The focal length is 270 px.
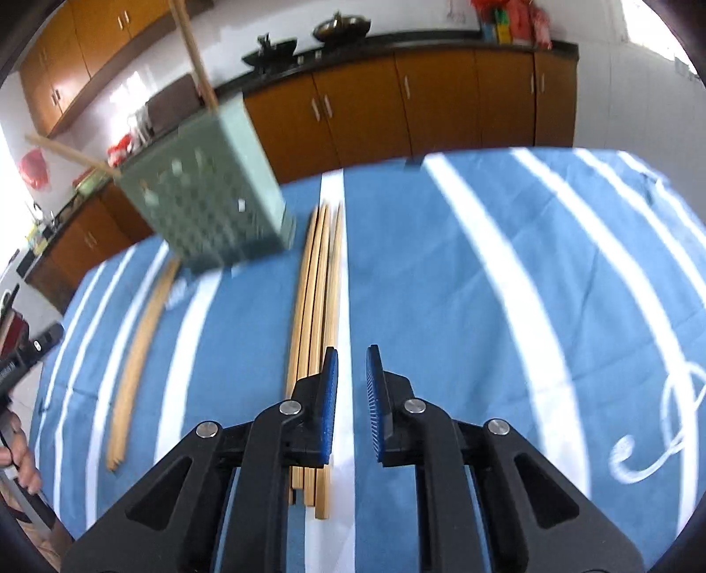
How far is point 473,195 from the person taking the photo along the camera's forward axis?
0.810 feet

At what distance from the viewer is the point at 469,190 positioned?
0.830ft

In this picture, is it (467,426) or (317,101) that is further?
(317,101)

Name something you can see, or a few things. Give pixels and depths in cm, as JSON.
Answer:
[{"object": "striped cloth", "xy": [440, 264], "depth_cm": 19.8}, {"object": "loose chopsticks", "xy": [319, 308], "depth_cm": 19.3}, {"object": "green holder", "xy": [207, 189], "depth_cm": 19.1}]

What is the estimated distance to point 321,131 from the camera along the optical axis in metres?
1.157

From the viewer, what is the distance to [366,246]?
0.230 metres

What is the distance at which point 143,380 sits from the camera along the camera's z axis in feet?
0.623

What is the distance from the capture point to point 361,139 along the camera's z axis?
1.211 m

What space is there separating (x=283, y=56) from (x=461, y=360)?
1.549 meters

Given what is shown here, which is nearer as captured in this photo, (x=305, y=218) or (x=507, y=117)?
(x=305, y=218)

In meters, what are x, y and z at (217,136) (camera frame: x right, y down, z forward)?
(-0.096, -0.106, 0.155)

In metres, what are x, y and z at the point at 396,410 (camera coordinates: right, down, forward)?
(0.013, 0.039, 0.078)

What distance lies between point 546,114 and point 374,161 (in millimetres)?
1098

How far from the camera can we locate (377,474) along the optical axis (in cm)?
11.8

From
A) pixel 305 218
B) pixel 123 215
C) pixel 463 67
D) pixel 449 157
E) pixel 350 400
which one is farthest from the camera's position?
pixel 123 215

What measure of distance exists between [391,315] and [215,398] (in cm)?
13.9

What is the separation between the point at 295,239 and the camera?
0.261 m

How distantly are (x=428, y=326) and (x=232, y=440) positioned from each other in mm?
134
